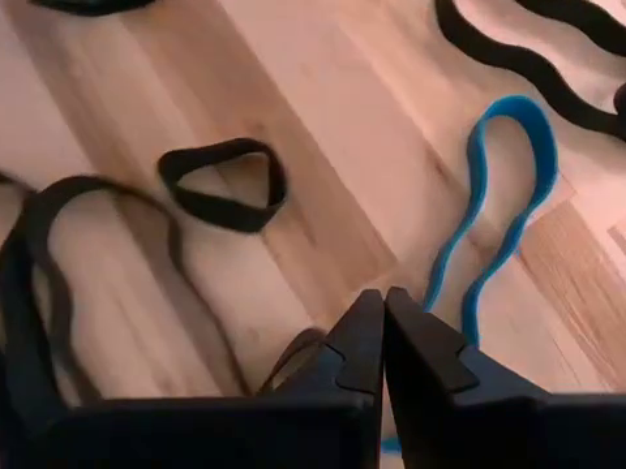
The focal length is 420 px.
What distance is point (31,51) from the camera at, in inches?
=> 7.9 in
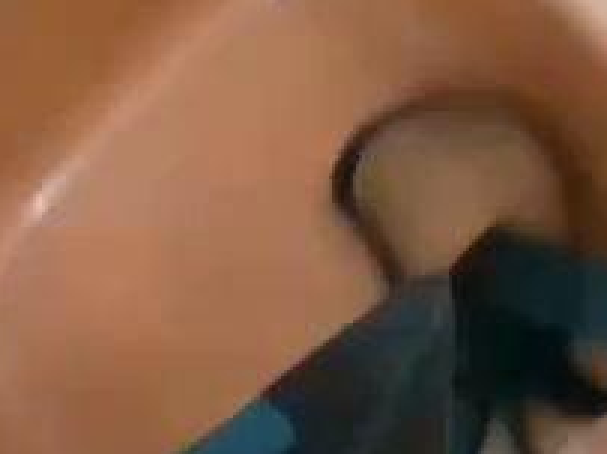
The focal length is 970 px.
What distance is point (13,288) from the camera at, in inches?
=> 10.3 in
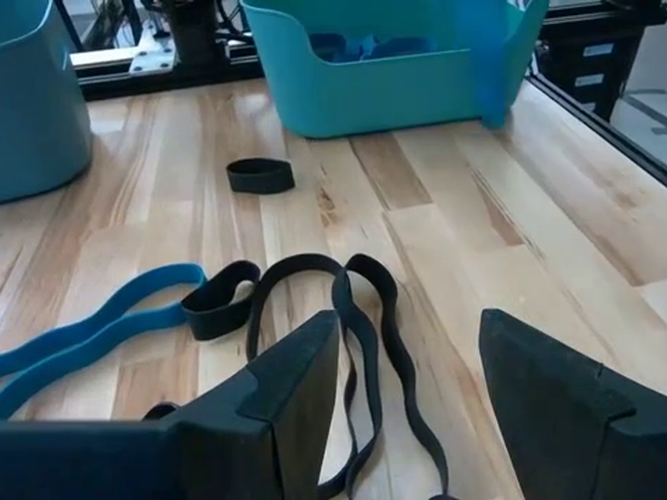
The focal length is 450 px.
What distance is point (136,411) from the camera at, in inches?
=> 9.4 in
